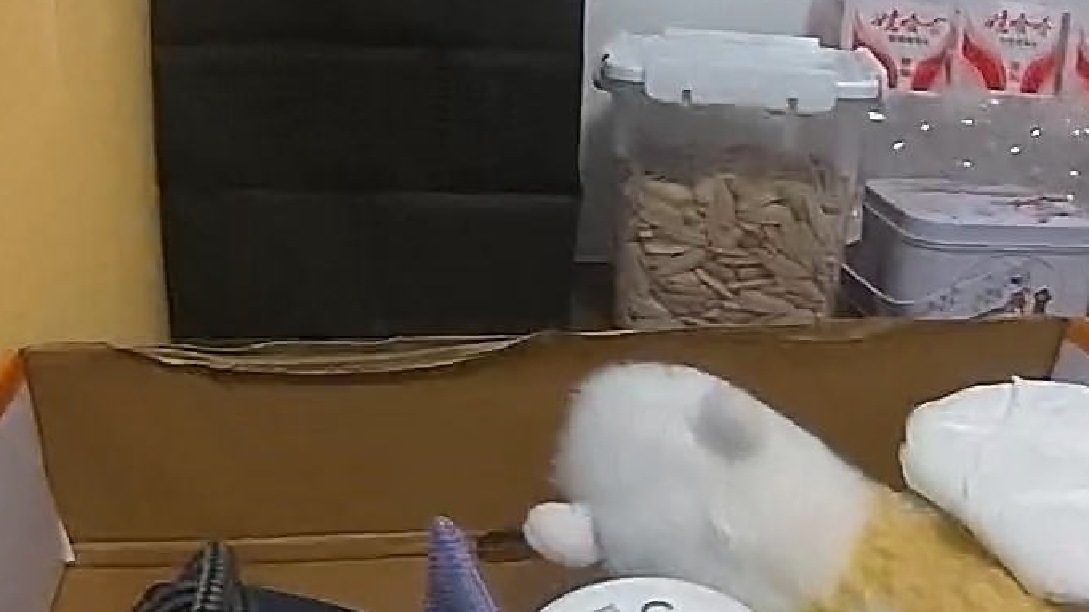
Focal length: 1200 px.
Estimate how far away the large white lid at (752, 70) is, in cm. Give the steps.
Actual size ≈ 11.6 cm
Edges: (602, 60), (880, 79)
Size in pixels = √((880 − 602)² + (79 − 60)²) = 279 px
Distance from the camera = focal length × actual size ÷ size in pixels = 1200 × 11.6 ÷ 279 = 49.9 cm
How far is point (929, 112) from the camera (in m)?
0.585
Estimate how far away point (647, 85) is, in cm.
47.5
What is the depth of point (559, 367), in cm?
33.9
